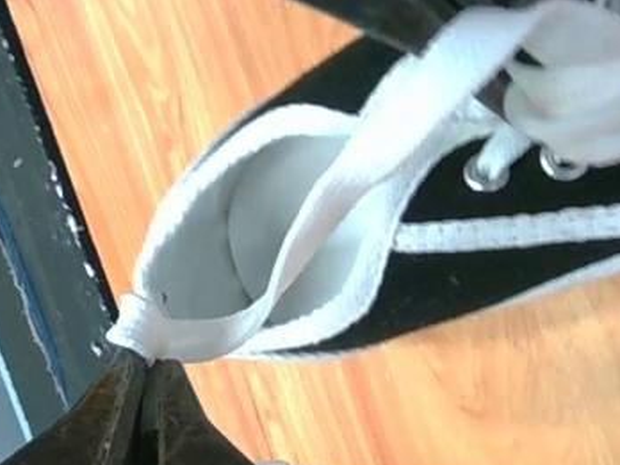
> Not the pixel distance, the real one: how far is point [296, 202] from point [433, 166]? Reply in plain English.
roughly 3.4 cm
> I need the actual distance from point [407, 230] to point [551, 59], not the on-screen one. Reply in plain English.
About 5.7 cm.
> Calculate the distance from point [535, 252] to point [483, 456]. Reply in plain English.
Close to 11.4 cm.
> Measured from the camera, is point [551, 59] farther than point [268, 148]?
no
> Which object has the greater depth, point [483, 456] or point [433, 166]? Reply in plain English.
Point [483, 456].
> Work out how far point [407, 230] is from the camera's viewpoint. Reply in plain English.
It's roughly 16.7 cm from the lens.
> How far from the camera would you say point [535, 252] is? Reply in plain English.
I'd say 16.2 cm.
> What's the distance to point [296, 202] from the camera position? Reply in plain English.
The depth is 18.3 cm.
